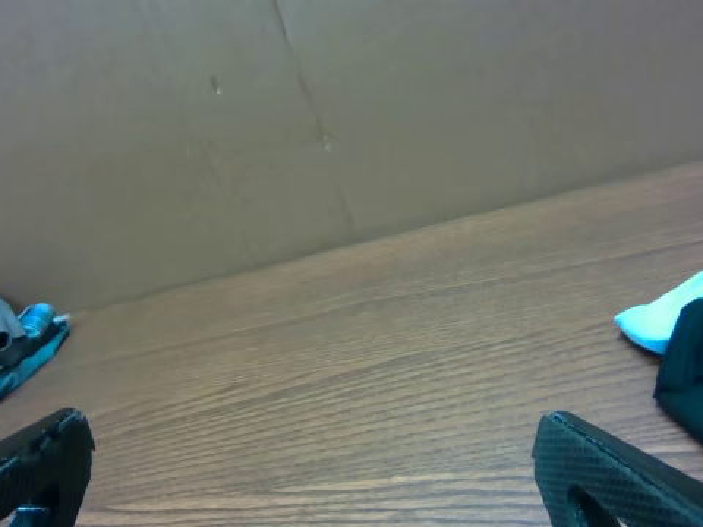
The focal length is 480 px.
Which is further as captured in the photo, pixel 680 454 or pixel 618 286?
pixel 618 286

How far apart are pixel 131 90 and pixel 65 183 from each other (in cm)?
17.4

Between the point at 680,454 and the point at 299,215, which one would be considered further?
the point at 299,215

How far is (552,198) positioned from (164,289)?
1.813ft

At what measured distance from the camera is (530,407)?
32.5 cm

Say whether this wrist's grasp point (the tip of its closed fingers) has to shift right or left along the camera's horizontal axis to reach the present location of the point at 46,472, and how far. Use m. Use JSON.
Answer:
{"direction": "left", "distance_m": 0.043}

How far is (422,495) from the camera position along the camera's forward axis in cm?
28.9

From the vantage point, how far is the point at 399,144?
1.945 feet

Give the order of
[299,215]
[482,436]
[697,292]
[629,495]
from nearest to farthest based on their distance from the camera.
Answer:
[629,495]
[482,436]
[697,292]
[299,215]

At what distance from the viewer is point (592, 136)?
0.582 metres

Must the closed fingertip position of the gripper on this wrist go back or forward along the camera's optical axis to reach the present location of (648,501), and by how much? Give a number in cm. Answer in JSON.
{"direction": "back", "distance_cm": 2.6}

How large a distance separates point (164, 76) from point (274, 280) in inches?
11.30

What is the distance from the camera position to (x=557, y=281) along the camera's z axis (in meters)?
0.444

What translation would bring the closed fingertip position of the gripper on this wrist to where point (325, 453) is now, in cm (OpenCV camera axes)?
(-1.1, 10.1, 24.4)

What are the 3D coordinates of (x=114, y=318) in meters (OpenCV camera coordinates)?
(-0.348, 0.081, 0.671)

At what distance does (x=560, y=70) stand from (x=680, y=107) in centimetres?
14.4

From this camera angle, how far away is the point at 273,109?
0.576 m

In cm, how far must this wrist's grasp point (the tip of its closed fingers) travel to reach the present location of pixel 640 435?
26.7

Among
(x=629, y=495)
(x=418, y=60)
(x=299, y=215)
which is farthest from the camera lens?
(x=299, y=215)

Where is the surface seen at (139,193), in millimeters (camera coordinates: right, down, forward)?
(-292, -96, 632)

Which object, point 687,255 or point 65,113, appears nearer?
point 687,255

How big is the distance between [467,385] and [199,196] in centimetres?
43.8

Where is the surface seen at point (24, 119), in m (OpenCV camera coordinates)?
(-0.430, -0.190, 0.585)

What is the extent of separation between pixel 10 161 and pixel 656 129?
82.3cm

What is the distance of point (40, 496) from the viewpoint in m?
0.075

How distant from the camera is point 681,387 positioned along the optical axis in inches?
11.39

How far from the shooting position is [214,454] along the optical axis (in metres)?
0.367
